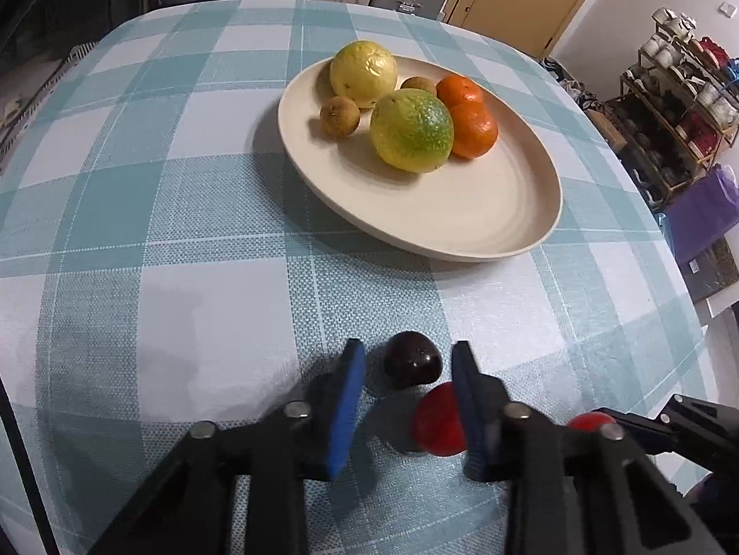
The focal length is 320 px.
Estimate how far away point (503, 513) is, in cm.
12.8
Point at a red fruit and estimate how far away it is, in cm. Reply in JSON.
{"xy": [437, 430], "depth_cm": 11.8}
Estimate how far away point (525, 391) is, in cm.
16.9
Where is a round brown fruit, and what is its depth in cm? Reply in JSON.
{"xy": [339, 114], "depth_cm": 19.4}
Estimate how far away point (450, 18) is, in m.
1.884
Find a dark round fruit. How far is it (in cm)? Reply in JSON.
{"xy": [411, 357], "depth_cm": 13.5}
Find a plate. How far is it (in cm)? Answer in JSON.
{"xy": [492, 206], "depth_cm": 22.7}
